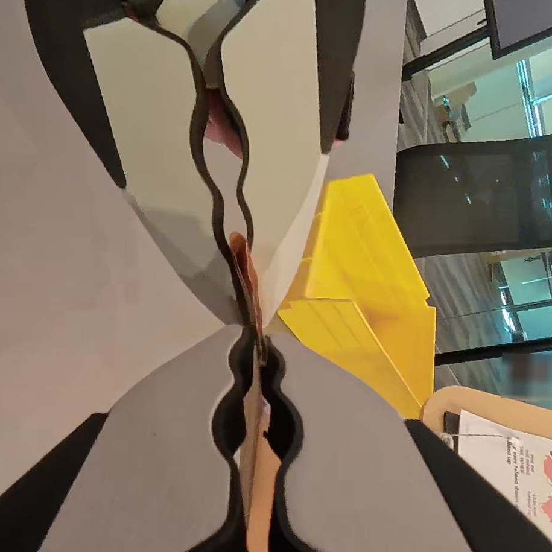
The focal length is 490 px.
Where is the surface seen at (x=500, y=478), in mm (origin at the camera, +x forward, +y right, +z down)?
(444, 215, 197)

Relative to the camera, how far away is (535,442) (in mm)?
477

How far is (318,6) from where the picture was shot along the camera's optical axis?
0.483 ft

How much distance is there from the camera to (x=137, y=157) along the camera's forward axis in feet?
0.483

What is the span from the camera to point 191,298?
1.502ft

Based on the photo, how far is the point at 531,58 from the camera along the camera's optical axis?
5027mm

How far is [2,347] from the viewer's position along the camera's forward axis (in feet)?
0.956

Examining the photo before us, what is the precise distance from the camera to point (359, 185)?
0.669m

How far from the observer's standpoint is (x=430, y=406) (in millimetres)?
478

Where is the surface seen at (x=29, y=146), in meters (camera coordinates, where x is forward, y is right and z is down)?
(0.356, -0.171, -0.084)

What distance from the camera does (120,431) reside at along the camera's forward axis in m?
0.085
